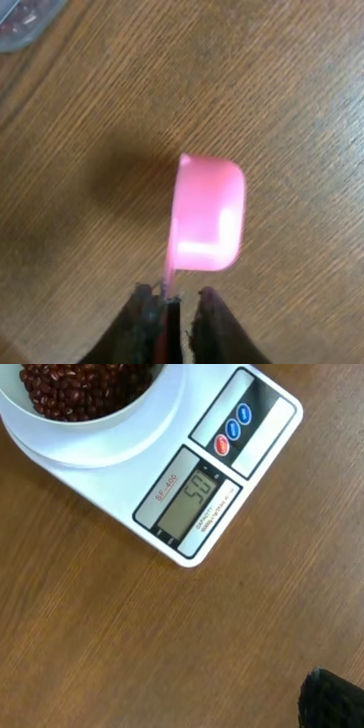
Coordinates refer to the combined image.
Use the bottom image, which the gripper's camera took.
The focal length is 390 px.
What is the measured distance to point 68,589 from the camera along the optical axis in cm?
29.9

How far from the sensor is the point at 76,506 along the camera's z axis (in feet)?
1.003

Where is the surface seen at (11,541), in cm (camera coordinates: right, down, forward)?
(-13.8, -0.3, 30.0)

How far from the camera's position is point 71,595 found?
0.299 metres

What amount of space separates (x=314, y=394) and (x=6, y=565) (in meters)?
0.282

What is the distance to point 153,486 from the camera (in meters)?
0.289

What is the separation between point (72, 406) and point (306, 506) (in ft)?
0.628

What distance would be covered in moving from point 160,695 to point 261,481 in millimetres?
183

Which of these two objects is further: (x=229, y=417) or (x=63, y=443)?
(x=229, y=417)

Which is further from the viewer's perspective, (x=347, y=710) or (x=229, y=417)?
(x=229, y=417)

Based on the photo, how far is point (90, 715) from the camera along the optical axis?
0.292 meters

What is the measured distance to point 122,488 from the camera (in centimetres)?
28.6

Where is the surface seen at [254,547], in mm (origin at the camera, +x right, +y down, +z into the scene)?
(55, 1, 313)

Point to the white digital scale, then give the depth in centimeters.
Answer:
(222, 464), 29.8 centimeters

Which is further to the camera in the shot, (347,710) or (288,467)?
(288,467)

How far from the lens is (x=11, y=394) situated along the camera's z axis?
238mm

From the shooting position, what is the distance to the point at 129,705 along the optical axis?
11.61 inches

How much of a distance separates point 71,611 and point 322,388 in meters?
0.267
